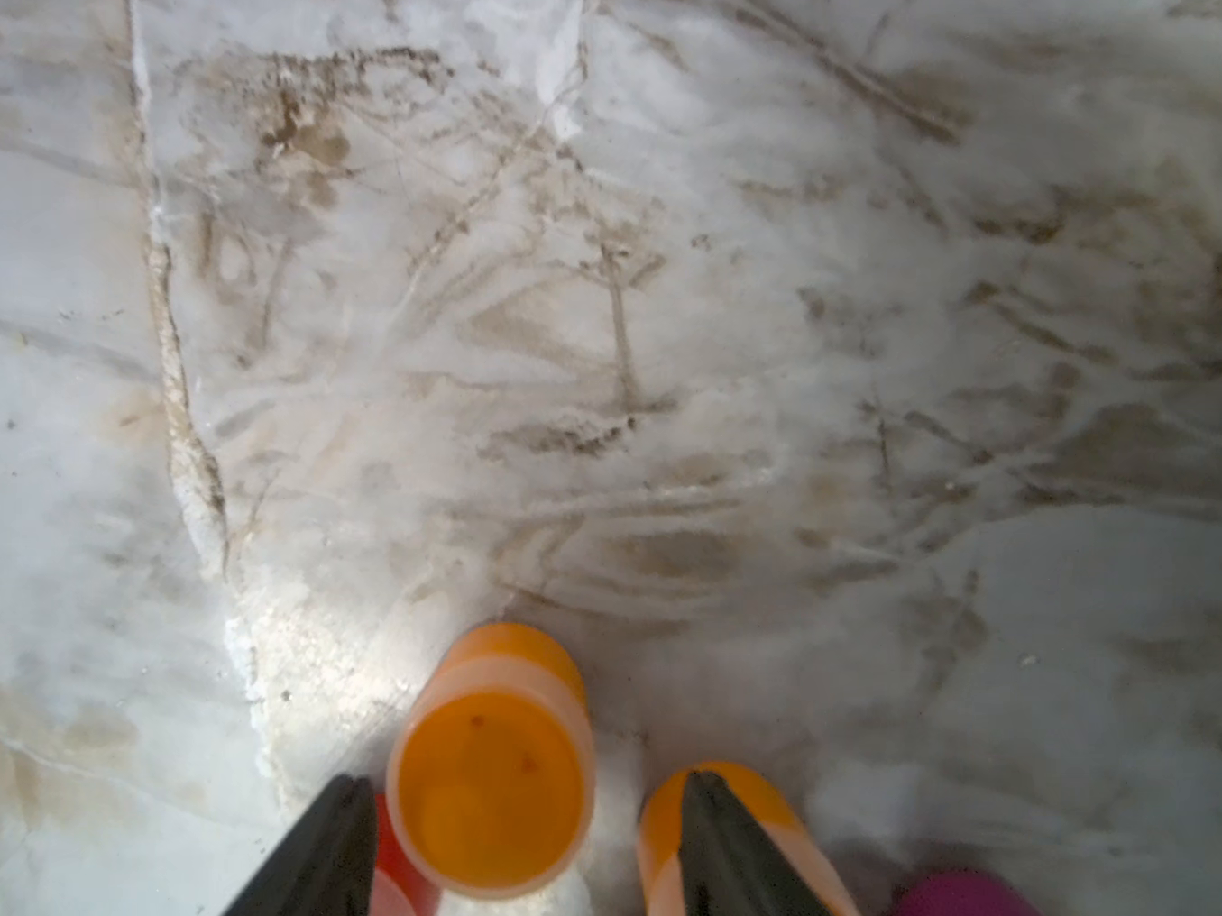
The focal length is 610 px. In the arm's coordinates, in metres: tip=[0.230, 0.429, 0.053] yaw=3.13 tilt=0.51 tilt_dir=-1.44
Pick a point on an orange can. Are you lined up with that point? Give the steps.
Orange can: pixel (490, 802)
Spot straight below the gripper: (535, 791)
Gap right in the picture ≈ -0.008 m
Gap up in the picture ≈ -0.001 m
Picture right, in the arm's axes = (cos(yaw), sin(yaw)) = (cos(3.13), sin(3.13)) = (-1.000, 0.012)
Picture up, in the arm's axes = (-sin(yaw), cos(yaw)) = (-0.012, -1.000)
Move = gap right × picture right + gap up × picture up = -0.008 × (-1.000, 0.012) + (-0.001) × (-0.012, -1.000) = (0.008, 0.001) m
Target = tip + move = (0.230, 0.429) + (0.008, 0.001) = (0.238, 0.430) m
Length of the move = √(0.008² + 0.001²) = 0.008 m
Lined up (within 0.02 m)? 0.008 < 0.02, so yes
